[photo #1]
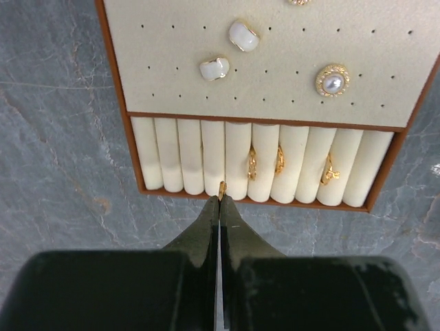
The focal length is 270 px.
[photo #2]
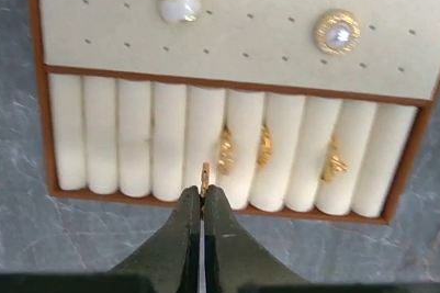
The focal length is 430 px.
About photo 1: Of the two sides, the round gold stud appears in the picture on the right.
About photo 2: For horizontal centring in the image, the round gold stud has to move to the left.
